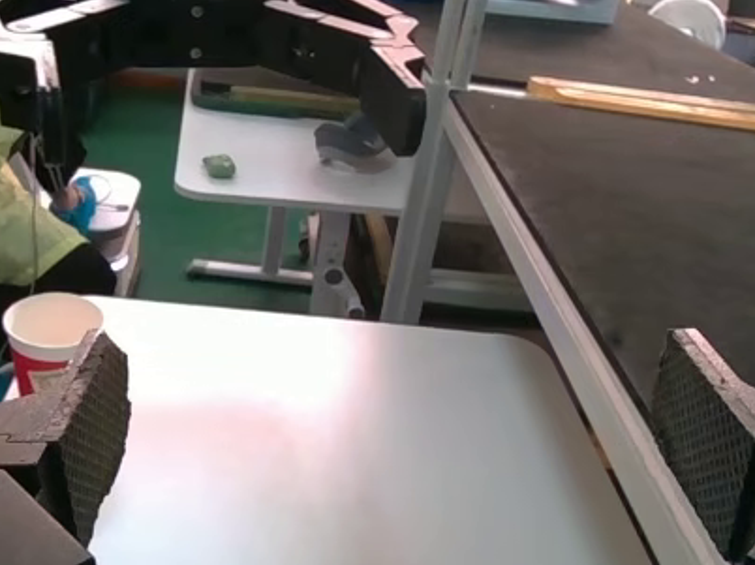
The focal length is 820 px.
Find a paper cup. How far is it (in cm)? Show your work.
Pixel: (49, 338)
Edge pixels: (12, 360), (81, 298)
Size in pixels = sqrt((81 - 12)**2 + (360 - 298)**2) = 93 px
Real size ~ 8.2 cm
Distance = focal length * real size / size in pixels = 820 * 8.2 / 93 = 72.3 cm
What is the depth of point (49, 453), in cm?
11.2
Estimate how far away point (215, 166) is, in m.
1.428
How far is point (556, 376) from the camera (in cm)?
81.8
